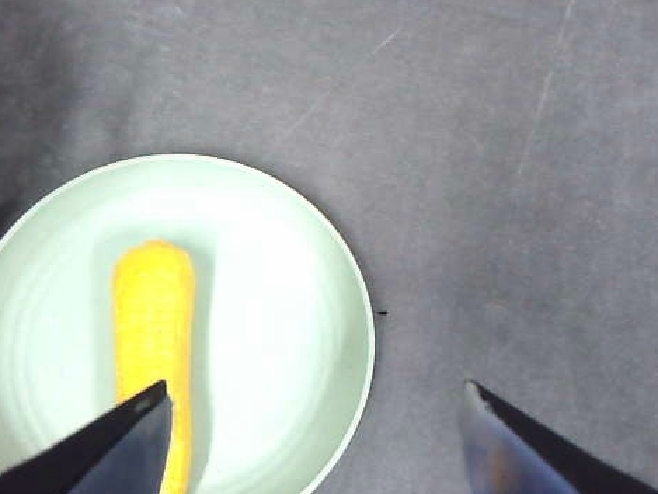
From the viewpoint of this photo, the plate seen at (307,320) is 34.6 cm away.
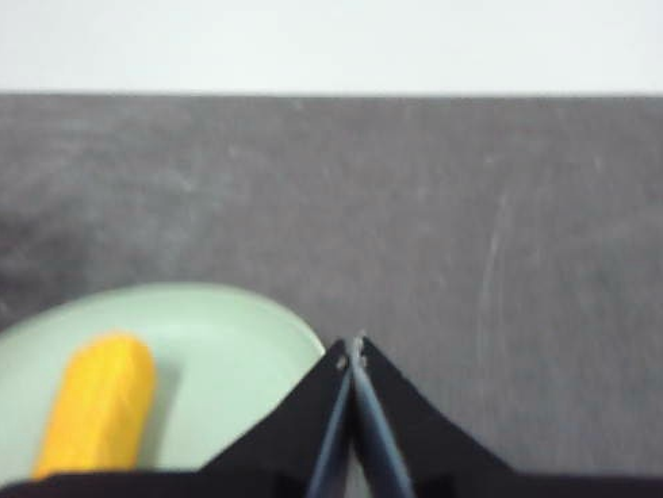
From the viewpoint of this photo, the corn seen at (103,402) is 27.9 cm away.
